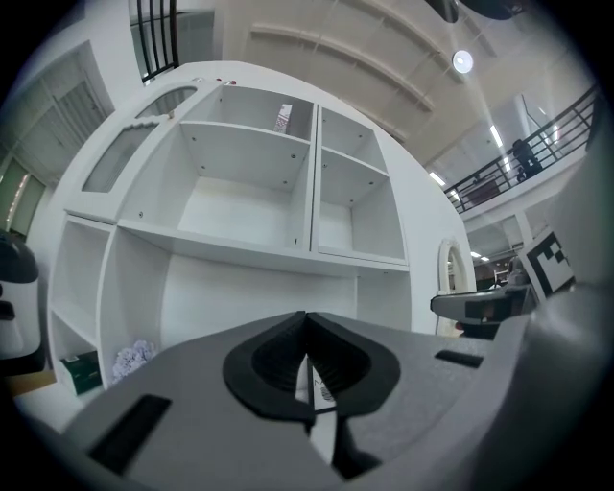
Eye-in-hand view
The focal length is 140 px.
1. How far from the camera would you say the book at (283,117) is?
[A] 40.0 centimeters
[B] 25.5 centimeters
[A]
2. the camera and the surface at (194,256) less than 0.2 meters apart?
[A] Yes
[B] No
[B]
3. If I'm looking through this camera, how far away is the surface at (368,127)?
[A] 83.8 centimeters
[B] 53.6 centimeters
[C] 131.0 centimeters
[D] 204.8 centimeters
[B]
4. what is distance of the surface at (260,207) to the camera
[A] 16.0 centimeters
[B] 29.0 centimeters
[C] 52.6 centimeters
[C]
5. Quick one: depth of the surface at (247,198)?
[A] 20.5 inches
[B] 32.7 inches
[A]
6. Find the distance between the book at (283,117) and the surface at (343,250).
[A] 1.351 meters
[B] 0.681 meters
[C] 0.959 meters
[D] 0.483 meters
[D]
